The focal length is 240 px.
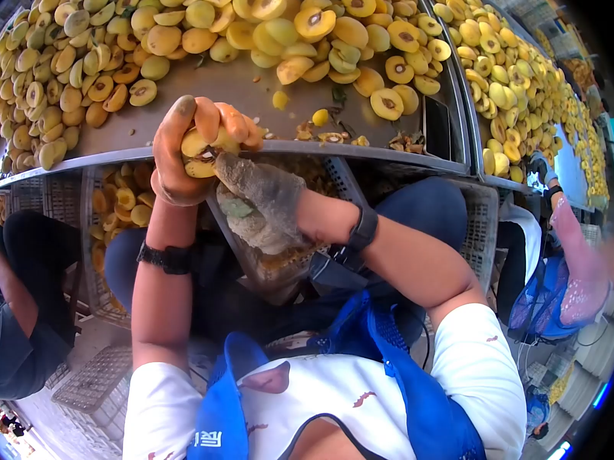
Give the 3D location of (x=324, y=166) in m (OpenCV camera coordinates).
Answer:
(0.057, -0.197, 0.715)

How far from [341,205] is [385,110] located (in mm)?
296

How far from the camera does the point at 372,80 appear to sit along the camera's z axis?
16.34 inches

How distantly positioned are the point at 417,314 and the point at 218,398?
37.8cm

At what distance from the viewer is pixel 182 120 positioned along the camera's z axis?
0.177 meters

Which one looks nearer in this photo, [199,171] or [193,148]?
[193,148]

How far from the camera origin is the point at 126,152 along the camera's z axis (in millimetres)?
321

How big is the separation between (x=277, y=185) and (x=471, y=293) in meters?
0.307

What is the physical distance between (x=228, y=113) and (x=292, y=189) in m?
0.099

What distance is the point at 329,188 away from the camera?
2.395ft

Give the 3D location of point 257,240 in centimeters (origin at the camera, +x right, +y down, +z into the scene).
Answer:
(-5.5, 1.2, 26.0)

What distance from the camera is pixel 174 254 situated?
266 millimetres

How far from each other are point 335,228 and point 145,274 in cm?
24.6

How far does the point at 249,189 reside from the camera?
0.225 meters

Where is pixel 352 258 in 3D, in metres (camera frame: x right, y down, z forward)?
(0.051, 0.032, 0.259)

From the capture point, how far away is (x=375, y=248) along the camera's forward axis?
269mm

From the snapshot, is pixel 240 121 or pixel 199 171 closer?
pixel 240 121

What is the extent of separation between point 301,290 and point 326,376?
39.0 centimetres

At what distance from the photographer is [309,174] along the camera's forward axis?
67.6 centimetres

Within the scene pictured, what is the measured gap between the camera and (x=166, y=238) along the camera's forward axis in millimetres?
254
